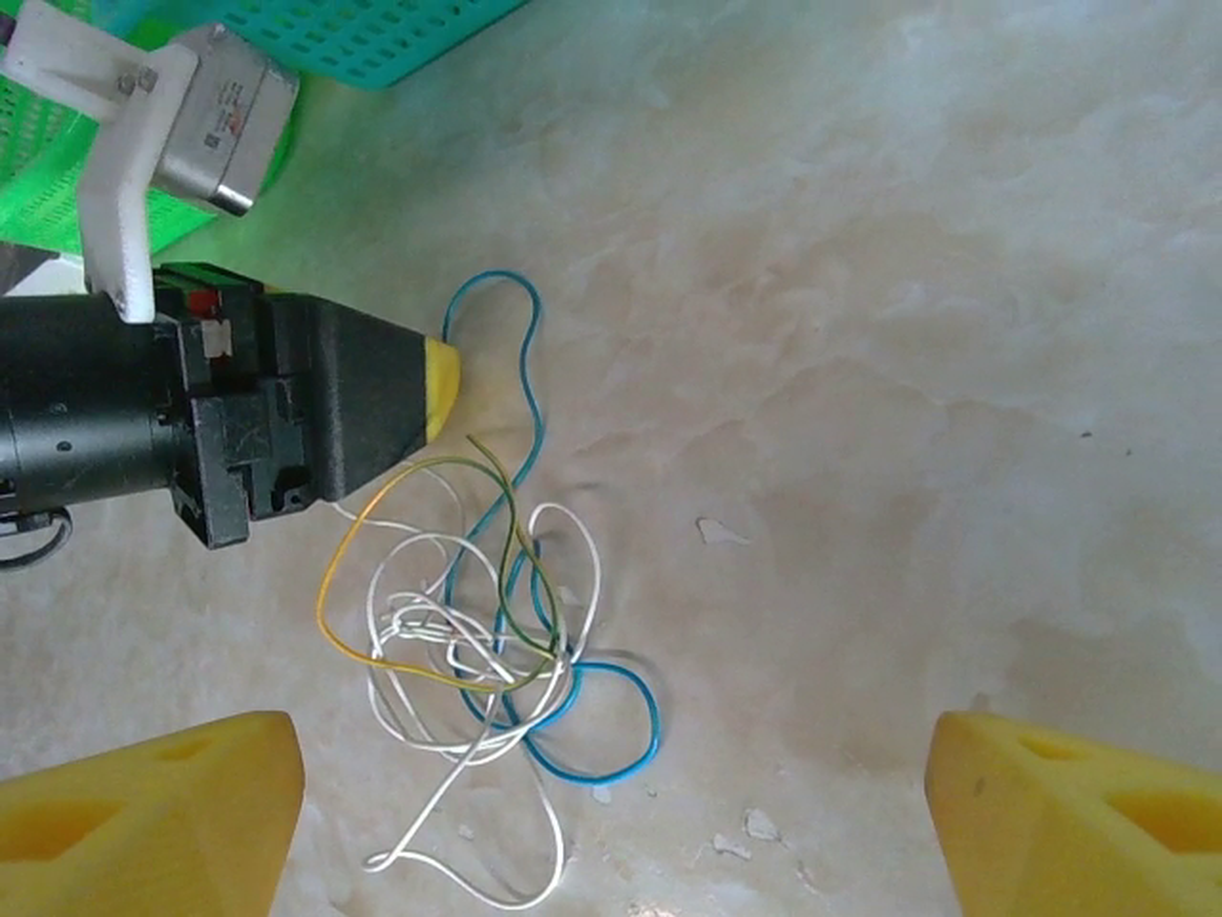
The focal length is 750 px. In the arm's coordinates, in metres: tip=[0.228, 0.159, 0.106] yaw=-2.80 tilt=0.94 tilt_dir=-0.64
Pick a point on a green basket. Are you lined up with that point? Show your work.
Green basket: at (52, 172)
Where the gripper would land if lowered straight down: (877, 720)
Gap right in the image ≈ -0.310 m
Gap up in the image ≈ 0.230 m
Image right, in the arm's axes = (cos(yaw), sin(yaw)) = (cos(-2.80), sin(-2.80)) = (-0.942, -0.335)
Image up, in the arm's axes = (-sin(yaw), cos(yaw)) = (0.335, -0.942)
Move = gap right × image right + gap up × image up = -0.310 × (-0.942, -0.335) + 0.230 × (0.335, -0.942) = (0.369, -0.113) m
Goal = tip + move = (0.228, 0.159) + (0.369, -0.113) = (0.597, 0.046) m
Distance to move = √(0.369² + (-0.113)²) = 0.386 m
Lined up (within 0.02 m)? 0.386 ≥ 0.02, so no
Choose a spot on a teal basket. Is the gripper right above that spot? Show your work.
Teal basket: at (367, 42)
Where the gripper would land if lowered straight down: (877, 720)
Gap right in the image ≈ -0.171 m
Gap up in the image ≈ 0.267 m
Image right, in the arm's axes = (cos(yaw), sin(yaw)) = (cos(-2.80), sin(-2.80)) = (-0.942, -0.335)
Image up, in the arm's axes = (-sin(yaw), cos(yaw)) = (0.335, -0.942)
Move = gap right × image right + gap up × image up = -0.171 × (-0.942, -0.335) + 0.267 × (0.335, -0.942) = (0.251, -0.194) m
Goal = tip + move = (0.228, 0.159) + (0.251, -0.194) = (0.479, -0.035) m
Distance to move = √(0.251² + (-0.194)²) = 0.317 m
Lined up (within 0.02 m)? 0.317 ≥ 0.02, so no
